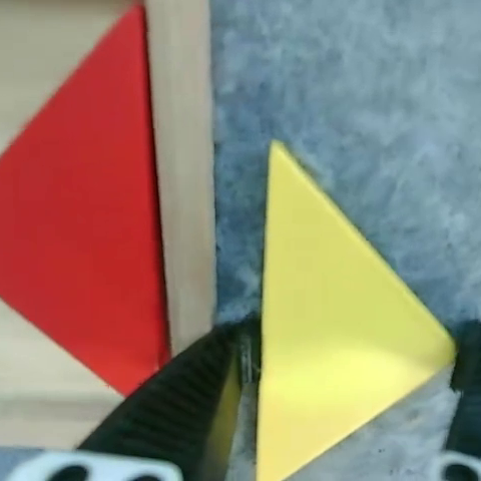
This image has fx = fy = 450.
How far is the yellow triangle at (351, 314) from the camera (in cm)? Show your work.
Actual span: about 4.1 cm
Opposite edges: (263, 311), (434, 318)
Span in the image = sqrt((434 - 263)^2 + (318 - 311)^2) = 171 px
Distance = focal length * actual span / span in the image = 450 * 4.1 / 171 = 10.8 cm
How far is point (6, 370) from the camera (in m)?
0.12
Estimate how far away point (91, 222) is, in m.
0.10
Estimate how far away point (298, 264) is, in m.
0.10
